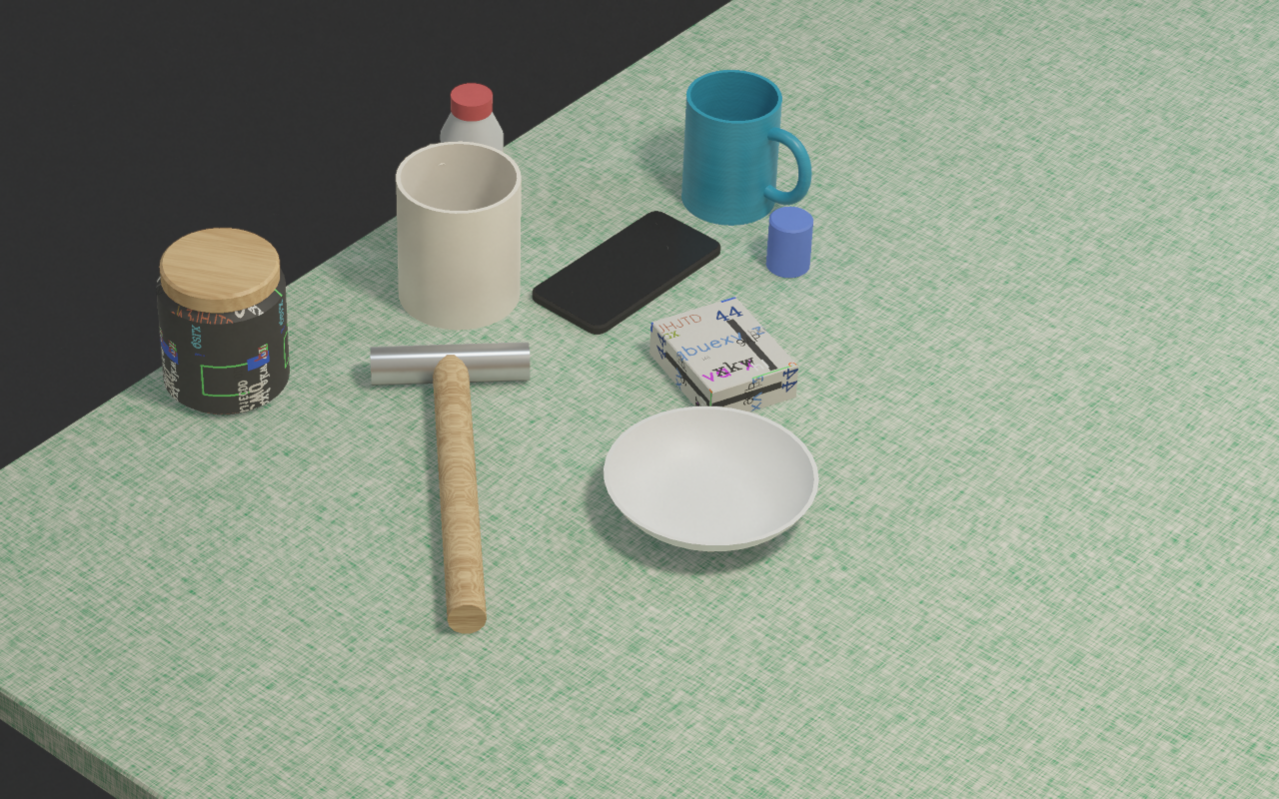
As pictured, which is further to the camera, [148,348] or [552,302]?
[148,348]

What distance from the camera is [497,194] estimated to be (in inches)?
91.66

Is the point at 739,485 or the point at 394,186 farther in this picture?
the point at 394,186

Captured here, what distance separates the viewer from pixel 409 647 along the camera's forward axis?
2054 mm

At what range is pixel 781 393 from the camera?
2.25m

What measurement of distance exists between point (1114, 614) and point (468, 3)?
2.02 m

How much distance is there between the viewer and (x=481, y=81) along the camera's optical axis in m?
3.82

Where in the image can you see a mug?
(459, 235)

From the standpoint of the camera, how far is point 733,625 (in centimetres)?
207.9

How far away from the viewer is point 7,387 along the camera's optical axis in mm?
3352

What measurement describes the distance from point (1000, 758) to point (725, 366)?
382 mm

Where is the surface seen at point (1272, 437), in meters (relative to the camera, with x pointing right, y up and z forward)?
(0.437, -0.027, 2.244)

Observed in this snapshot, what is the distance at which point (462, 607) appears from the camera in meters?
2.05

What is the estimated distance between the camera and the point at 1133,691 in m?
2.04

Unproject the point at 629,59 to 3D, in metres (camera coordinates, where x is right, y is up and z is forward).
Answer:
(-0.012, 0.405, 3.867)

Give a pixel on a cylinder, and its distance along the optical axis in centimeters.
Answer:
(789, 242), 234.8 centimeters

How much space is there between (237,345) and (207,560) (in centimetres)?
16.0

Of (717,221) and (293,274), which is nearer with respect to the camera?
(717,221)

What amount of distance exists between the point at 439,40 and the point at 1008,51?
138.7 centimetres
